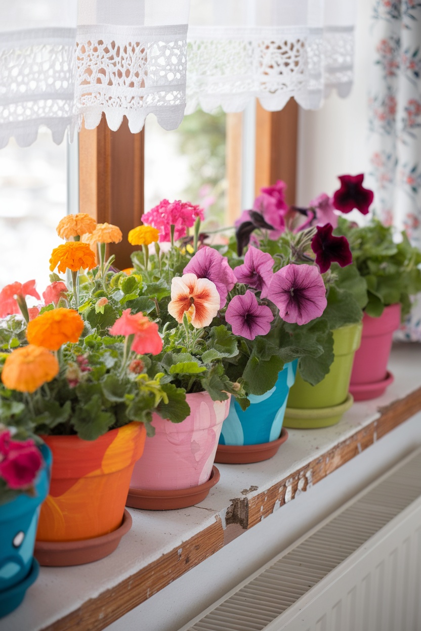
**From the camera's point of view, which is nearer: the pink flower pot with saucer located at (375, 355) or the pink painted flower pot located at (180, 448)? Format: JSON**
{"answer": "pink painted flower pot"}

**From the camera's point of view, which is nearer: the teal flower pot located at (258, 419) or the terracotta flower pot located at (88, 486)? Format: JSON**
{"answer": "terracotta flower pot"}

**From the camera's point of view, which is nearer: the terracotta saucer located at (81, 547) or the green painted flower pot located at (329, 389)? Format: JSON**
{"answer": "terracotta saucer"}

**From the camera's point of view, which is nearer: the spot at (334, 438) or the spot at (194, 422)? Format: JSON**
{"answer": "spot at (194, 422)"}

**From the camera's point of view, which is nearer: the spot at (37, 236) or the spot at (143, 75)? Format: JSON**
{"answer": "spot at (143, 75)"}

